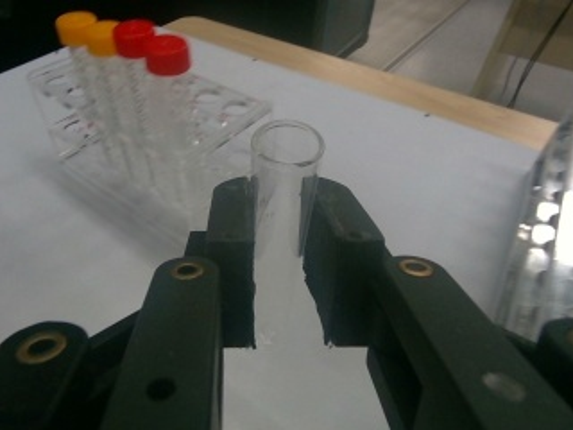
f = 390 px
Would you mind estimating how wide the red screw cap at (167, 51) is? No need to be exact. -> 2 cm.
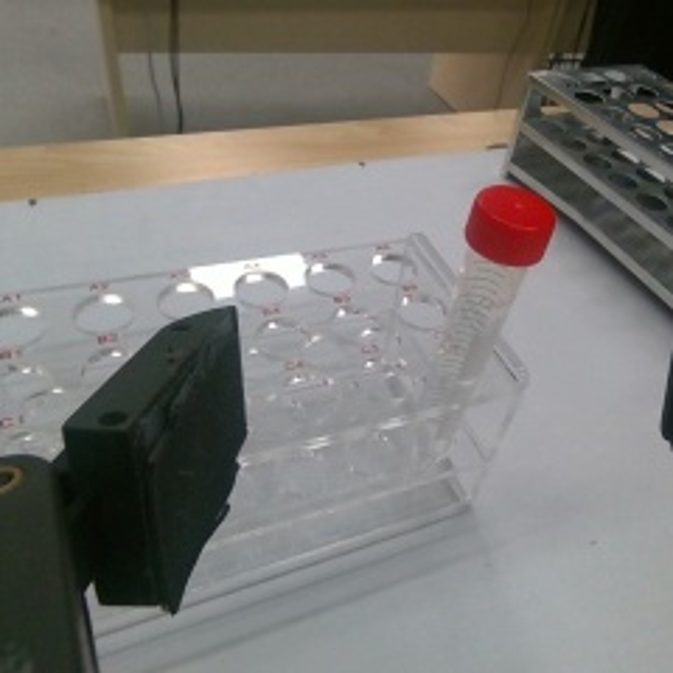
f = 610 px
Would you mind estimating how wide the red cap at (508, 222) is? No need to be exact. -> 2 cm.
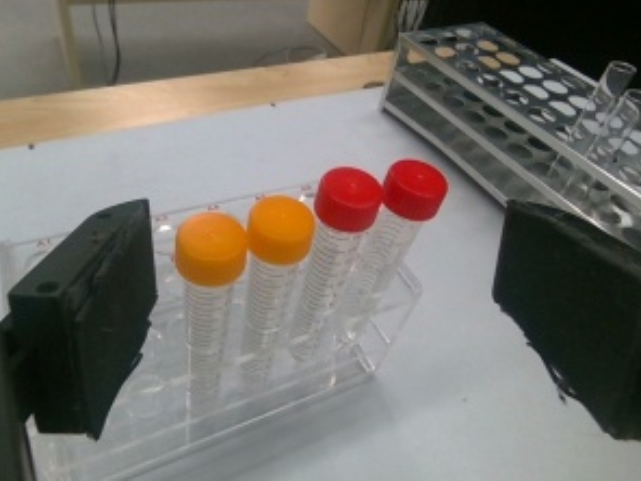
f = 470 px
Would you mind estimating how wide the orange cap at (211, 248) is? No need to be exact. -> 2 cm.
